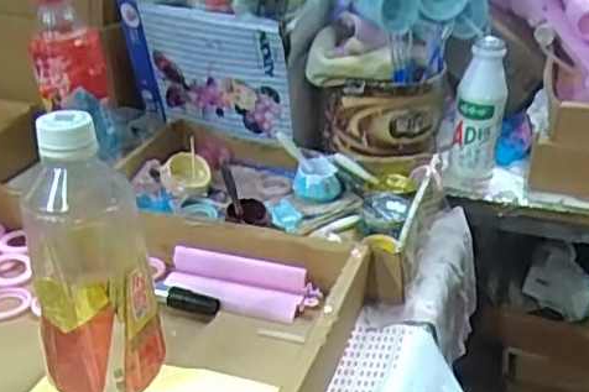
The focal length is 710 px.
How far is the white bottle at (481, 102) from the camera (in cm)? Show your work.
Edge pixels: (488, 35), (471, 188)
Physical size ~ 16.2 cm
Size in the image = sqrt((488 - 471)**2 + (188 - 35)**2) = 154 px
Depth = focal length * physical size / size in the image = 710 * 16.2 / 154 = 74.7 cm
